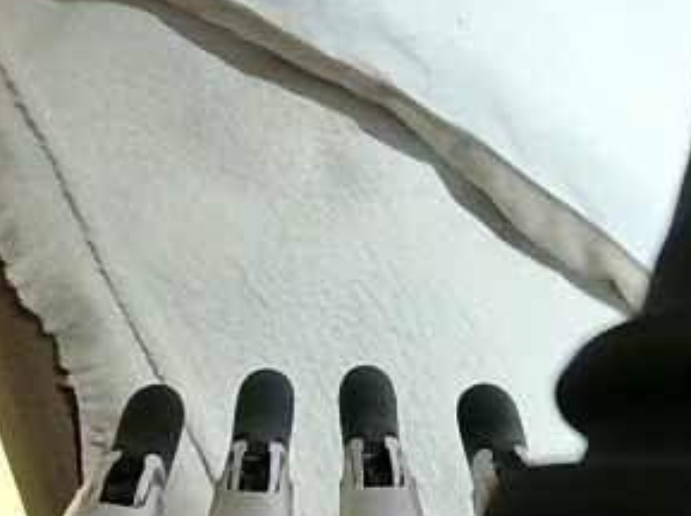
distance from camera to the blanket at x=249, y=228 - 47.1 centimetres
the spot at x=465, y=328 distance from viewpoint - 48.1 centimetres
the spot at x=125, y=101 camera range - 47.7 centimetres
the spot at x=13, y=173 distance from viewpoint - 47.3 centimetres
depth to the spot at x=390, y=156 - 50.4 centimetres
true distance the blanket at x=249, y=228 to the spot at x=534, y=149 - 20.2 centimetres
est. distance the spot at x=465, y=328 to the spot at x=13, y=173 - 31.7 centimetres
